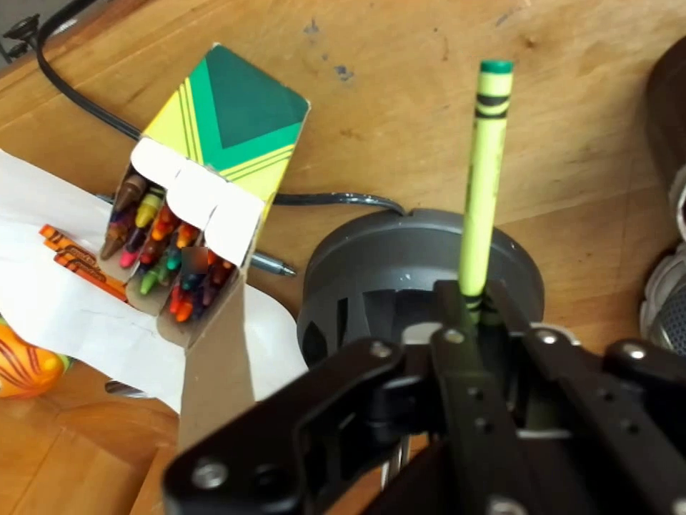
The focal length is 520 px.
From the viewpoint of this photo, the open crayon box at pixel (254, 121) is 24.6 cm away.
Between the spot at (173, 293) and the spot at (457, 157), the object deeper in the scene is the spot at (457, 157).
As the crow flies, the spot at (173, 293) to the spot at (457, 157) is 16.7 cm.
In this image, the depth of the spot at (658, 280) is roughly 30.8 cm.
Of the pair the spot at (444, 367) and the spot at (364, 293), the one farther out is the spot at (364, 293).
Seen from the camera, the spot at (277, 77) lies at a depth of 27.8 cm.
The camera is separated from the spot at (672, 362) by 11.2 cm.
